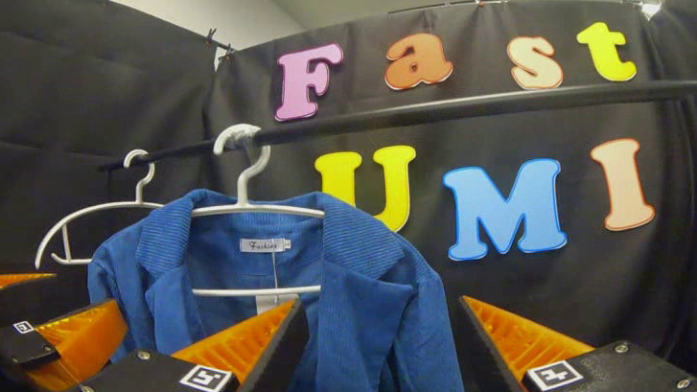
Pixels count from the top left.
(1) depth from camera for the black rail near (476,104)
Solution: 20.4 centimetres
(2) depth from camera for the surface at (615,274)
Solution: 64.1 centimetres
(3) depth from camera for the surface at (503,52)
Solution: 83.0 centimetres
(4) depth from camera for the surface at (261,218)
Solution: 32.9 centimetres
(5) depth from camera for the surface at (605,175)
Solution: 68.2 centimetres
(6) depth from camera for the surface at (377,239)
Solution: 30.8 centimetres
